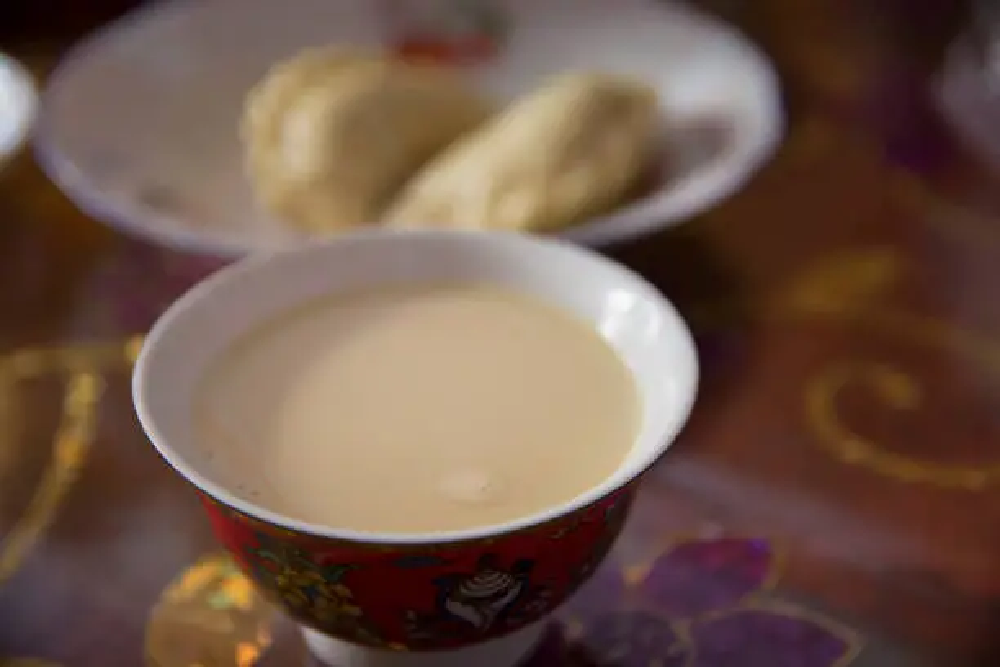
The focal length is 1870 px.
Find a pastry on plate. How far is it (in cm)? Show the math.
Pixel: (541, 159)
Endpoints: (388, 221), (656, 113)
Span in the image = √((656 - 388)² + (221 - 113)²) = 289 px
Actual span ≈ 8.2 cm
Distance from the camera = focal length × actual span / span in the image = 1870 × 8.2 / 289 = 53.1 cm
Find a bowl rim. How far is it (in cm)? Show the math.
Pixel: (412, 538)
Endpoints: (133, 391), (696, 391)
Span in the image = 696 - 133 = 563 px
Actual span ≈ 11.0 cm
Distance from the camera = focal length × actual span / span in the image = 1870 × 11.0 / 563 = 36.5 cm
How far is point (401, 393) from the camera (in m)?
0.392
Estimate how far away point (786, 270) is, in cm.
53.2
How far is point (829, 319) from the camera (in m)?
0.509
